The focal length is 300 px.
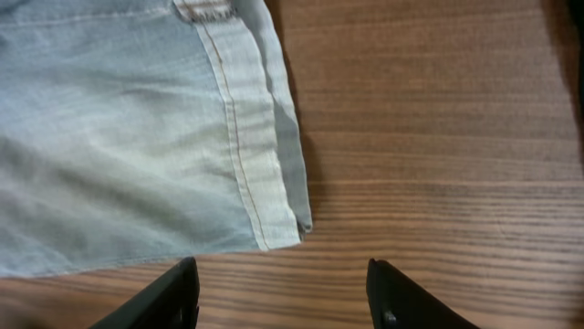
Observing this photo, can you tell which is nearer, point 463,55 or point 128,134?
point 463,55

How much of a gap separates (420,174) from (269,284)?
0.490ft

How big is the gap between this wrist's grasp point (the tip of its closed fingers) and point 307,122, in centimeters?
11.8

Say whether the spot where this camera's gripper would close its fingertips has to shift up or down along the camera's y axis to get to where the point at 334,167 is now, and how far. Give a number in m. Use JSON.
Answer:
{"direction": "up", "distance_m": 0.032}

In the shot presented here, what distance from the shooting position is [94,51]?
0.207m

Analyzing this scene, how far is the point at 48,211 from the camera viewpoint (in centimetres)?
27.1

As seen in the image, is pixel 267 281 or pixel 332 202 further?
pixel 267 281

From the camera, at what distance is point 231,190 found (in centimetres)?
22.3

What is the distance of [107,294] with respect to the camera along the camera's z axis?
295 millimetres

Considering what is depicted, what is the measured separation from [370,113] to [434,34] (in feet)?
0.180

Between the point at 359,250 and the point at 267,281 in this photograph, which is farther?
the point at 267,281

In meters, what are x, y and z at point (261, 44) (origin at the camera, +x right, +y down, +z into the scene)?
(-0.017, -0.074, 0.183)

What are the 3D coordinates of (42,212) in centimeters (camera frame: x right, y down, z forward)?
(-23.0, 4.5, 27.3)

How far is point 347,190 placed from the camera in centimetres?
20.5

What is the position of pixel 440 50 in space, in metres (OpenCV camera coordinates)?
(0.085, -0.063, 0.165)

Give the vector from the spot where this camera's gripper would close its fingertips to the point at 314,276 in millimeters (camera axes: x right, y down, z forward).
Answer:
(20, 55, 140)

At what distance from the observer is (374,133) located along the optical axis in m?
0.188

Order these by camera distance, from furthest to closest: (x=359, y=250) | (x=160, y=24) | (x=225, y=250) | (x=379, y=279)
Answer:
(x=225, y=250), (x=359, y=250), (x=160, y=24), (x=379, y=279)

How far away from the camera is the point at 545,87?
0.528 ft

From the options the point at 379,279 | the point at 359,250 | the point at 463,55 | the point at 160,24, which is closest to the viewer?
the point at 379,279

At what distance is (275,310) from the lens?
256 millimetres

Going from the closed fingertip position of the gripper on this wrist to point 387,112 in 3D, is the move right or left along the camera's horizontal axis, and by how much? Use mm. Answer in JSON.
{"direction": "right", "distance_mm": 61}

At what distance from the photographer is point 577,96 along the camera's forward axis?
160 millimetres

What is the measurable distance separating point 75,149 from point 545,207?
0.341 meters

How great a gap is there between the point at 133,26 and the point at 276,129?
11.8 centimetres

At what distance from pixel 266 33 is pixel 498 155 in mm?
159

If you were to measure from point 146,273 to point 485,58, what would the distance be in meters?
0.310
